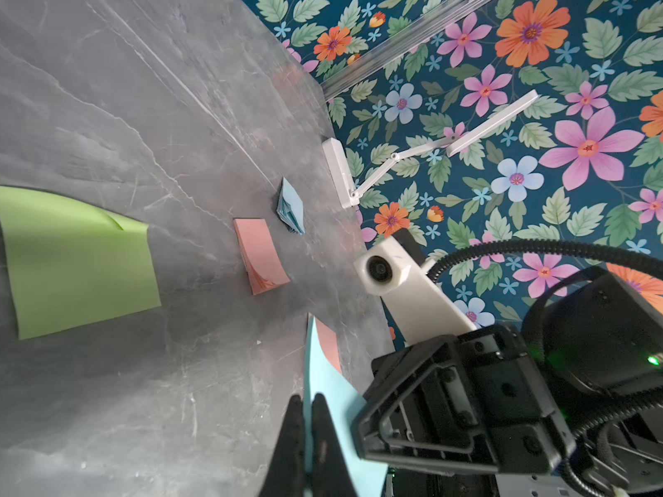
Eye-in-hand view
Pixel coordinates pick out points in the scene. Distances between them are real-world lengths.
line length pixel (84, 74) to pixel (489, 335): 12.0 inches
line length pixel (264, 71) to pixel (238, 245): 12.4 inches
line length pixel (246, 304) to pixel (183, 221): 3.7 inches
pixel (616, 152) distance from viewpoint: 22.3 inches
